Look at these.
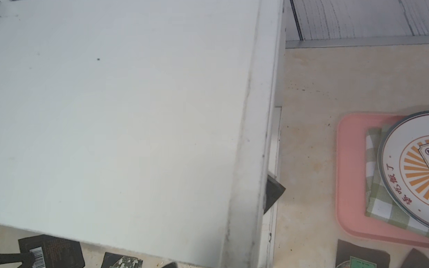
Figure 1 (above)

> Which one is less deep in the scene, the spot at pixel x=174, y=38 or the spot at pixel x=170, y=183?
The spot at pixel x=170, y=183 is in front.
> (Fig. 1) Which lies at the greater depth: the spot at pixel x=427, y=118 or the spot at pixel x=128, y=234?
My answer is the spot at pixel x=427, y=118.
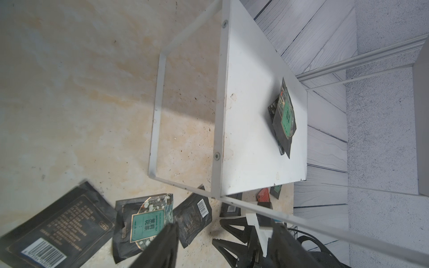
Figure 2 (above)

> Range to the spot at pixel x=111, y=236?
The depth is 20.8 cm.
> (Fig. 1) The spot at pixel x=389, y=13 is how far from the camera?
That's 48.6 cm.
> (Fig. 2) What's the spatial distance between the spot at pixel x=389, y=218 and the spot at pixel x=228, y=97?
Around 82.2 cm, point to point.
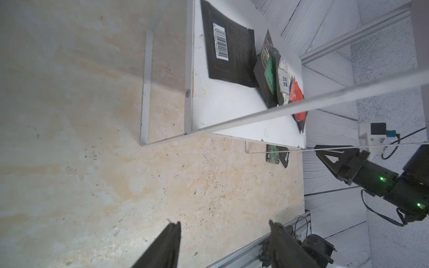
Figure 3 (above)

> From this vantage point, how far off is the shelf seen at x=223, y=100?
Approximately 16.8 cm.
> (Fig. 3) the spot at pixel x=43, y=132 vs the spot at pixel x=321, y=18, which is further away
The spot at pixel x=321, y=18 is deeper.
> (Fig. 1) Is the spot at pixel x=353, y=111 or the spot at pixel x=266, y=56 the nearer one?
It's the spot at pixel x=266, y=56.
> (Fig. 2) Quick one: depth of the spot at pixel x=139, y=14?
24.2 cm or so.
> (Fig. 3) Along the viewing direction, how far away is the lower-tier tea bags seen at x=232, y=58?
Roughly 17.7 cm from the viewpoint.
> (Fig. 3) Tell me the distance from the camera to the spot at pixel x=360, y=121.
That's 63.6 cm.
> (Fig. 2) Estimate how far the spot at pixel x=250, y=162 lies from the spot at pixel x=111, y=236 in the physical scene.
Straight line: 21.5 cm.
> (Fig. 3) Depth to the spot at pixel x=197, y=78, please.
14.7 cm or so.
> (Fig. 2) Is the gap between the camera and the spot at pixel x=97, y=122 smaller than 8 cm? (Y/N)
N
